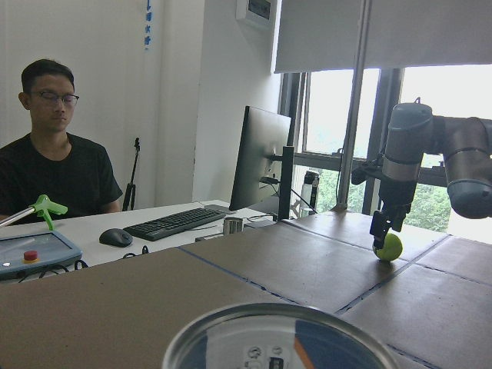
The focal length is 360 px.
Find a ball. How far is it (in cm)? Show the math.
Location: (392, 249)
Edges: (378, 258), (399, 239)
Apparent size = √((399 − 378)² + (258 − 239)²) = 28 px
True size ≈ 6.6 cm
Distance from the camera = focal length × true size ÷ apparent size = 360 × 6.6 ÷ 28 = 84.9 cm
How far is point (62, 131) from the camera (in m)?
1.45
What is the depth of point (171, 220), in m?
1.36
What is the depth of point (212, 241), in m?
0.90
